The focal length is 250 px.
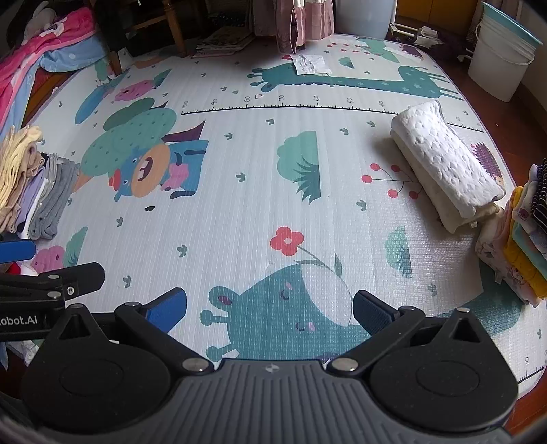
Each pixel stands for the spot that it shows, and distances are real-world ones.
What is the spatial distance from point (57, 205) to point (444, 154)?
94.2 cm

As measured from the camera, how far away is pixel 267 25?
724 millimetres

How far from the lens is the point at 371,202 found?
0.475 meters

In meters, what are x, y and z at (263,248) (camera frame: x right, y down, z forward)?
(-0.011, 0.033, 0.446)

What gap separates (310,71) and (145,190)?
0.637 meters

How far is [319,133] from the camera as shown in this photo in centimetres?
57.2

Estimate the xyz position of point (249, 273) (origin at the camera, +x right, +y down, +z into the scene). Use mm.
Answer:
(-33, 75, 426)

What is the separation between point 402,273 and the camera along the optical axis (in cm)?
40.4

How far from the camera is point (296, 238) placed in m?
0.451

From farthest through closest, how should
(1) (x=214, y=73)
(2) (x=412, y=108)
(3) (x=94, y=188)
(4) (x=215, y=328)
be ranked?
1. (1) (x=214, y=73)
2. (3) (x=94, y=188)
3. (2) (x=412, y=108)
4. (4) (x=215, y=328)

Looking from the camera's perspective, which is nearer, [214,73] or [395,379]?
[395,379]

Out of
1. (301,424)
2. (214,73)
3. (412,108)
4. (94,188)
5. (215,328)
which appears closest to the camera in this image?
(301,424)

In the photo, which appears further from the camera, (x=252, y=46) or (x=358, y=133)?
(x=252, y=46)

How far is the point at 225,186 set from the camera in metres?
0.514

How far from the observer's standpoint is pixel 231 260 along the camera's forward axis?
0.439m

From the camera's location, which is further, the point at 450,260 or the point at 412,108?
the point at 412,108

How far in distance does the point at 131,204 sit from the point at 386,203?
21.61 inches

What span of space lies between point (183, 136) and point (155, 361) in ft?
2.100

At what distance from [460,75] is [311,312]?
4.120 feet

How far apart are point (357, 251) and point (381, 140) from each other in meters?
0.309

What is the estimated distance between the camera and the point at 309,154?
539 mm

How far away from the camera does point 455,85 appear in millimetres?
704

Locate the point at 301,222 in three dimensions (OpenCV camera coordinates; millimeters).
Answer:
(59, -13, 465)
